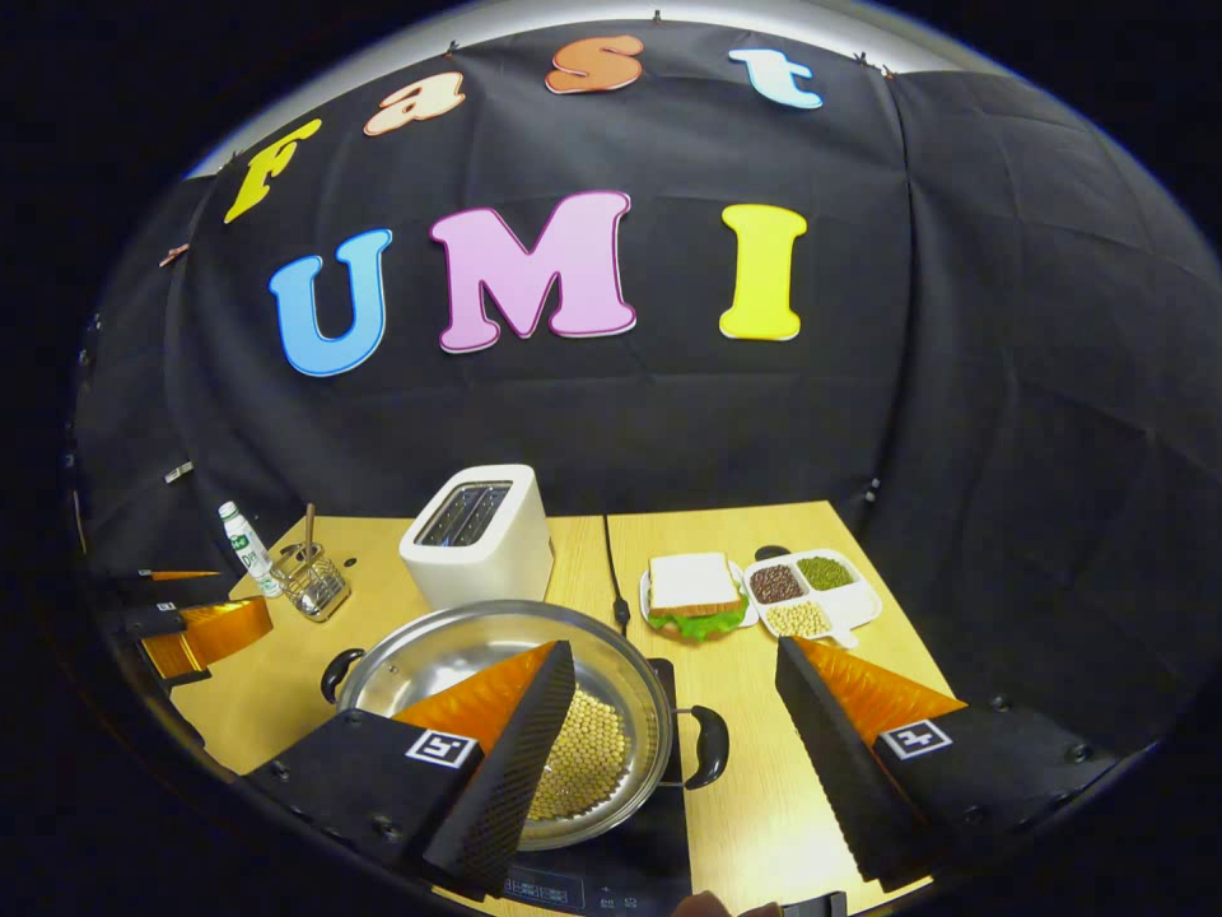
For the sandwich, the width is 0.11 meters.
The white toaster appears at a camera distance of 0.39 meters.
